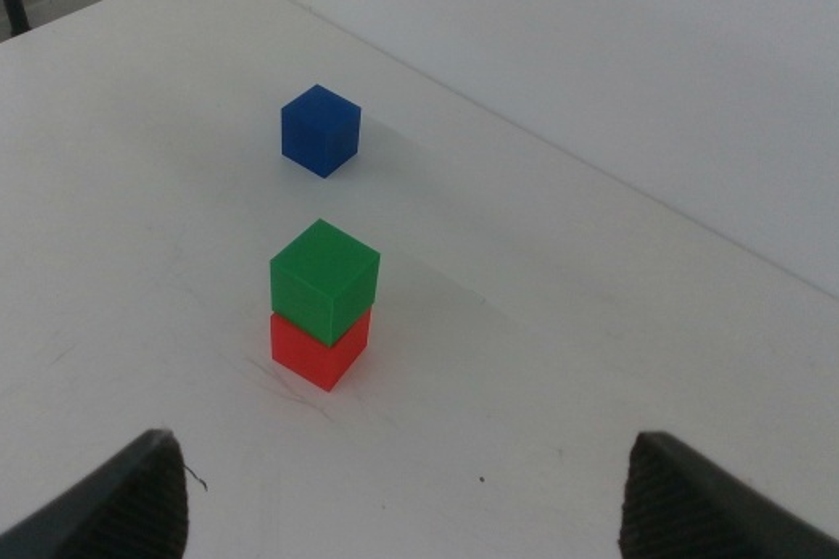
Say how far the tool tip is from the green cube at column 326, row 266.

The gap from the gripper tips to the green cube at column 326, row 266 is around 0.333 metres.

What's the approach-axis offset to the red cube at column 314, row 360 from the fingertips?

The forward distance from the fingertips along the tool axis to the red cube at column 314, row 360 is 0.350 metres.

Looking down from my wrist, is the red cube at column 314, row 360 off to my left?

yes

